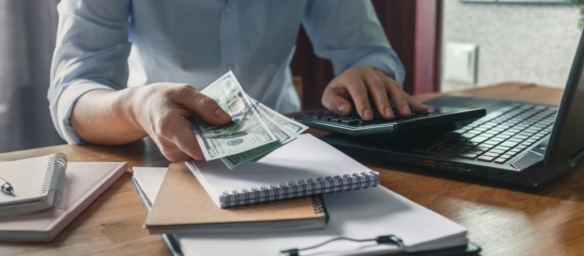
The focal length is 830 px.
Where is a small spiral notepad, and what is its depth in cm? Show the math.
Location: (285, 174)
Opposite edges: (201, 183), (376, 172)
Apparent span = sqrt((376 - 201)^2 + (183 - 172)^2) = 175 px
Real span ≈ 14.7 cm
Depth = focal length * real span / apparent span = 830 * 14.7 / 175 = 69.7 cm
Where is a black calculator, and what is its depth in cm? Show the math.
Location: (386, 125)
Opposite edges: (295, 120), (485, 114)
Apparent span = sqrt((485 - 295)^2 + (120 - 114)^2) = 190 px
Real span ≈ 19.1 cm
Depth = focal length * real span / apparent span = 830 * 19.1 / 190 = 83.4 cm
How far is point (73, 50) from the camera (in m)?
0.985
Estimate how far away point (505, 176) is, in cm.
73.2
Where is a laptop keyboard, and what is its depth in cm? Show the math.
Location: (496, 134)
Opposite edges: (416, 150), (555, 118)
Apparent span = sqrt((555 - 416)^2 + (150 - 118)^2) = 143 px
Real span ≈ 14.7 cm
Depth = focal length * real span / apparent span = 830 * 14.7 / 143 = 85.3 cm
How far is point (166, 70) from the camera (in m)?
1.152
